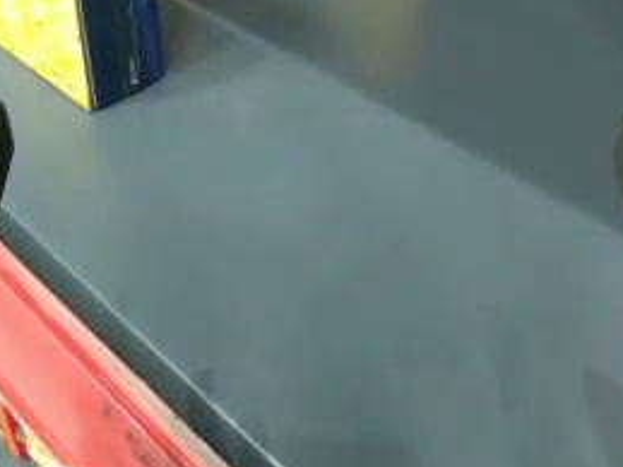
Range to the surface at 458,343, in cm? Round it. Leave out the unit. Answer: 21
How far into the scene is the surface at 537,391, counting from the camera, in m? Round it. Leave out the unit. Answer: 0.20
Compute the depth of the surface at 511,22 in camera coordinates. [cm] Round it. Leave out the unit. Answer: 33
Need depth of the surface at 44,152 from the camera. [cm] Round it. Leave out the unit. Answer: 26
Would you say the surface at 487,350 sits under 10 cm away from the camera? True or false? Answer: False.
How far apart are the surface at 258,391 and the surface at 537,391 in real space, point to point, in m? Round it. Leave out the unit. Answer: 0.07
